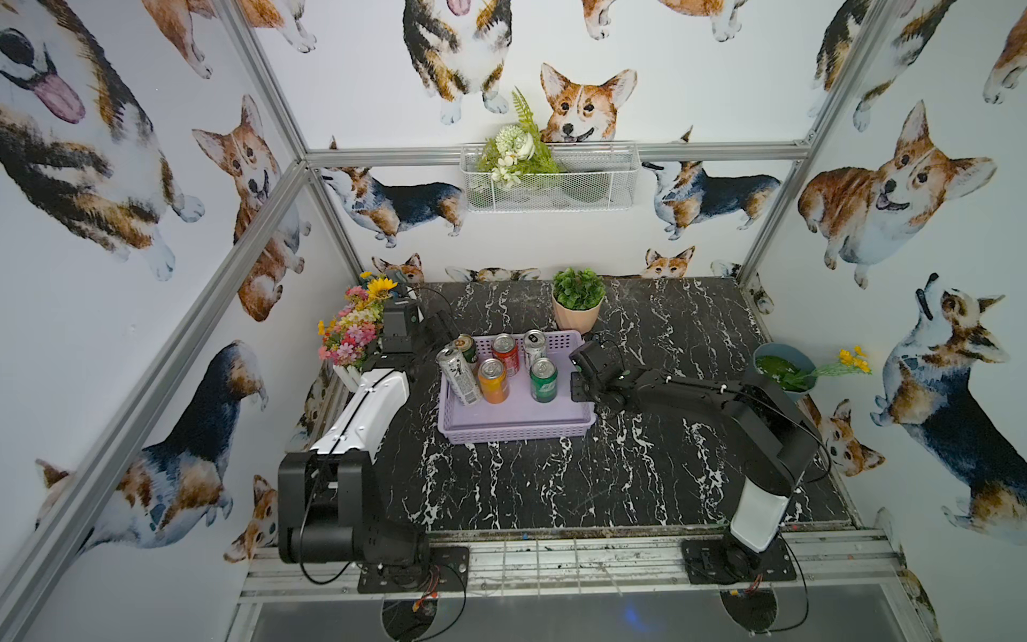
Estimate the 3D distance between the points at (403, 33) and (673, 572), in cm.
115.7
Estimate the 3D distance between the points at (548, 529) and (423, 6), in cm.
103.9
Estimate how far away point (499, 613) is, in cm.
73.3
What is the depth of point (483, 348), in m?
1.026
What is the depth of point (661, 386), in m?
0.636
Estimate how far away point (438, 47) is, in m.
0.796
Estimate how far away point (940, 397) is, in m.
0.681
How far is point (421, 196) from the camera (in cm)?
104.4
